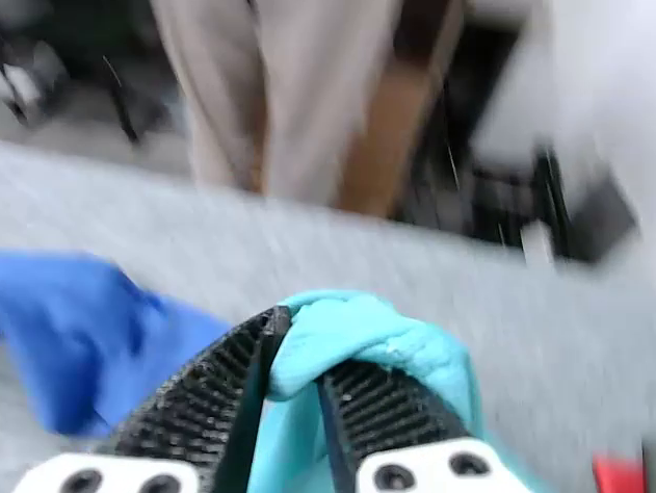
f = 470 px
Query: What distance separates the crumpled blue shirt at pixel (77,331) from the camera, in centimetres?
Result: Estimated at 33.7 cm.
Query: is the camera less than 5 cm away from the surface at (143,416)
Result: No
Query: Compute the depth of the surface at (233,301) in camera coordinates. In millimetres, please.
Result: 440 mm, roughly.
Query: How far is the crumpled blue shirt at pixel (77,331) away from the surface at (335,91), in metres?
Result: Approximately 0.448 m.
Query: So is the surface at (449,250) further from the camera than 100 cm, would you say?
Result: No
